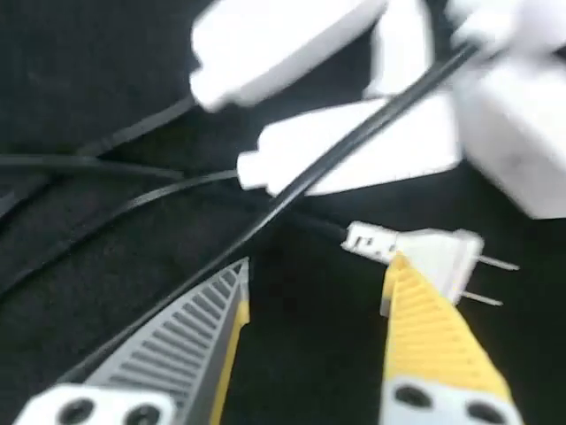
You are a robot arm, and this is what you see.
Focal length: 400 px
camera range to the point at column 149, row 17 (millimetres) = 124
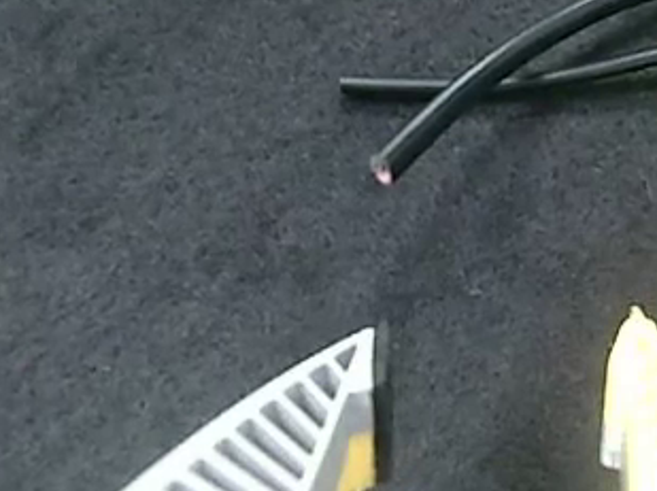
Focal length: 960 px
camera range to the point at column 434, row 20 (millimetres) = 172
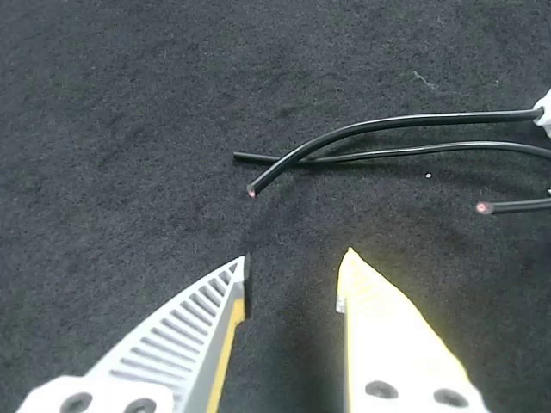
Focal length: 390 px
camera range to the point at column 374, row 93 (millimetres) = 179
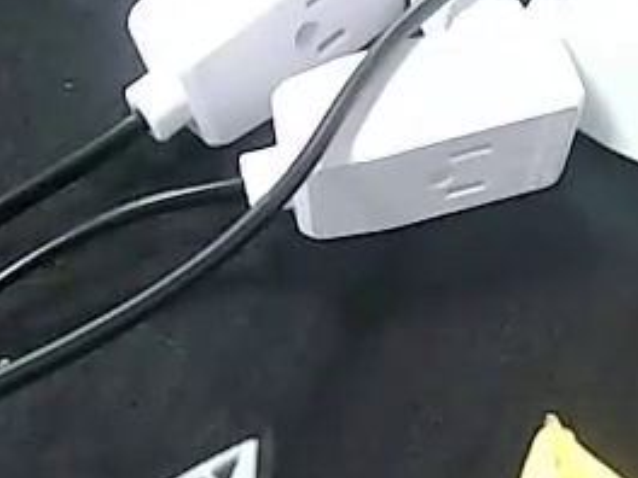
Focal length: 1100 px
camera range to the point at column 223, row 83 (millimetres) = 196
